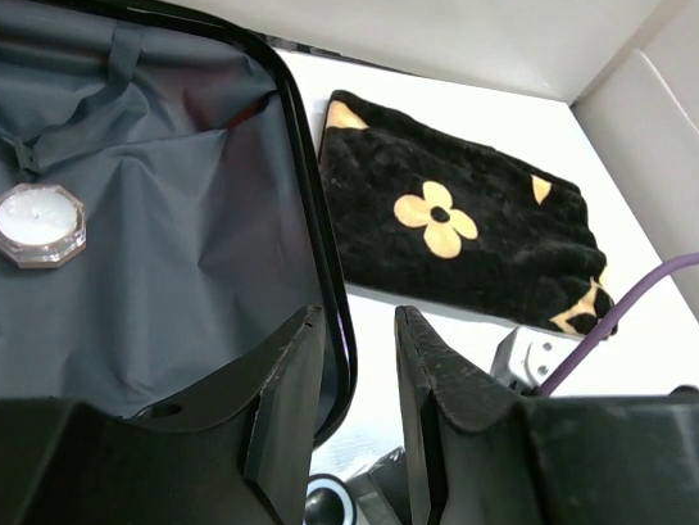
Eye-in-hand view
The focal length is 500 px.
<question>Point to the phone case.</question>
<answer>not in this picture</answer>
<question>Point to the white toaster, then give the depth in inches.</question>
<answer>not in view</answer>
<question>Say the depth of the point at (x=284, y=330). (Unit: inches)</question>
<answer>roughly 4.7 inches</answer>
